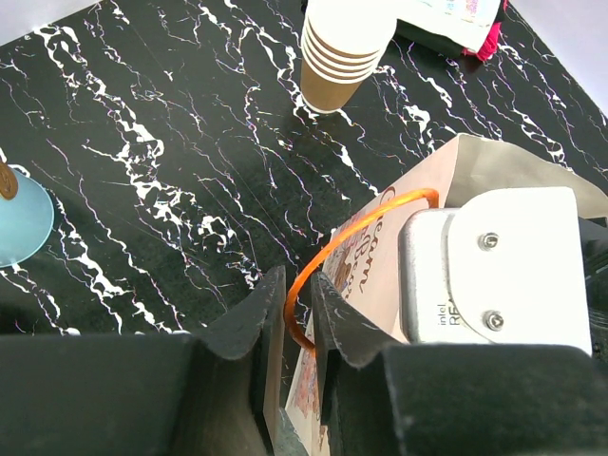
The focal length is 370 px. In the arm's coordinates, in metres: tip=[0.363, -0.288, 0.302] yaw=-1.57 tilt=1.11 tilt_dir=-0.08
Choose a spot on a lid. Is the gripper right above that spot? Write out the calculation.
Lid: at (357, 28)
Where the gripper would land: (260, 306)
Gap right in the picture ≈ 0.074 m
Gap up in the picture ≈ 0.256 m
Picture right, in the arm's axes = (cos(yaw), sin(yaw)) = (cos(-1.57), sin(-1.57)) = (0.001, -1.000)
Picture up, in the arm's axes = (-sin(yaw), cos(yaw)) = (1.000, 0.001)
Move = gap right × picture right + gap up × picture up = 0.074 × (0.001, -1.000) + 0.256 × (1.000, 0.001) = (0.256, -0.074) m
New position = tip + move = (0.363, -0.288) + (0.256, -0.074) = (0.619, -0.362) m
Length of the move = √(0.256² + (-0.074)²) = 0.266 m
Lined up (within 0.02 m)? 0.266 ≥ 0.02, so no
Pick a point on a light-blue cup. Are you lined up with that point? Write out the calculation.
Light-blue cup: at (26, 214)
Where the gripper would land: (260, 306)
Gap right in the picture ≈ -0.234 m
Gap up in the picture ≈ 0.082 m
Picture right, in the arm's axes = (cos(yaw), sin(yaw)) = (cos(-1.57), sin(-1.57)) = (0.001, -1.000)
Picture up, in the arm's axes = (-sin(yaw), cos(yaw)) = (1.000, 0.001)
Move = gap right × picture right + gap up × picture up = -0.234 × (0.001, -1.000) + 0.082 × (1.000, 0.001) = (0.082, 0.234) m
New position = tip + move = (0.363, -0.288) + (0.082, 0.234) = (0.445, -0.054) m
Length of the move = √(0.082² + 0.234²) = 0.248 m
Lined up (within 0.02 m)? 0.248 ≥ 0.02, so no
